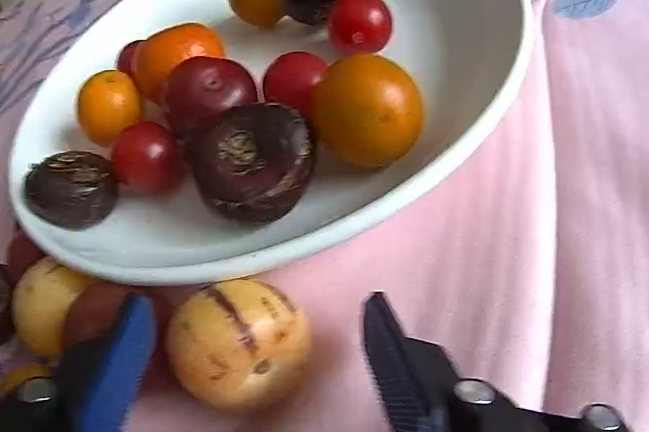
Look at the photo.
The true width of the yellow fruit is 3.9 cm.
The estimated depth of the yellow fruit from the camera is 10.7 cm.
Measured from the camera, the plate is 12.1 cm away.
